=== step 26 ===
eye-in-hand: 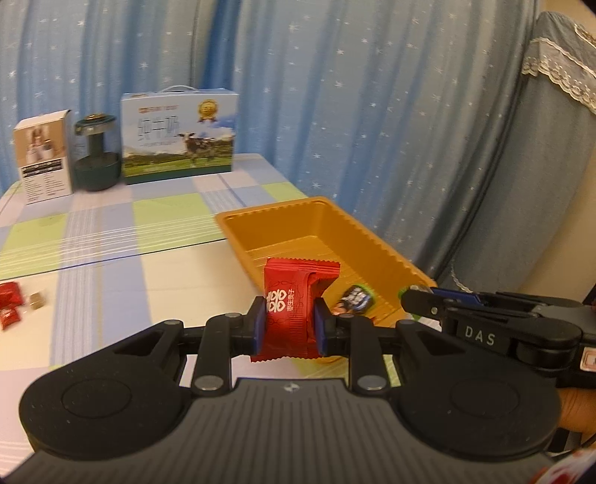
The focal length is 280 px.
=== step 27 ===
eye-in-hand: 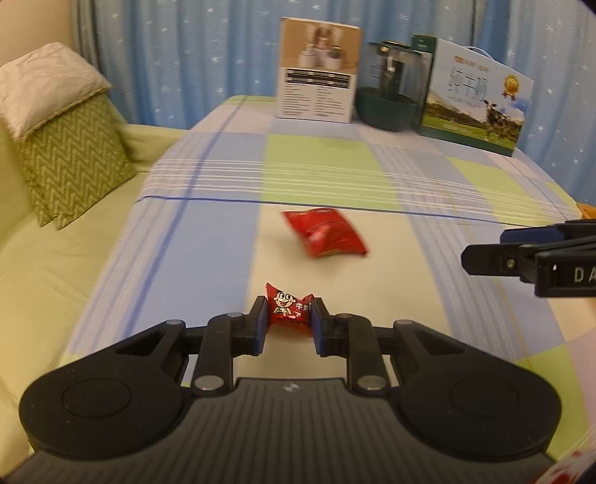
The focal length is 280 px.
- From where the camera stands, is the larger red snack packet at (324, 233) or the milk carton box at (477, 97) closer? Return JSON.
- {"result": "larger red snack packet"}
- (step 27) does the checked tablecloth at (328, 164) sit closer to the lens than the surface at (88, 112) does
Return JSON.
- {"result": true}
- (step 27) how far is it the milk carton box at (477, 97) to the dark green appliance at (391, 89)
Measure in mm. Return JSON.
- {"result_mm": 186}
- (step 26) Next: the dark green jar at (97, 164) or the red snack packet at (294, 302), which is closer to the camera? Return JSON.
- {"result": "red snack packet"}
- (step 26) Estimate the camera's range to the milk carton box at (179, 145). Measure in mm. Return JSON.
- {"result_mm": 585}
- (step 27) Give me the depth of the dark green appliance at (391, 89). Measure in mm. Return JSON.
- {"result_mm": 441}
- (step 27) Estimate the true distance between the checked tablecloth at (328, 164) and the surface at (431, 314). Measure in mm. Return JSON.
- {"result_mm": 219}
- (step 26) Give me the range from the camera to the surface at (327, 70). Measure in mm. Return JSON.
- {"result_mm": 768}
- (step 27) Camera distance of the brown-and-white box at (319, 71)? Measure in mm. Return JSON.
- {"result_mm": 408}
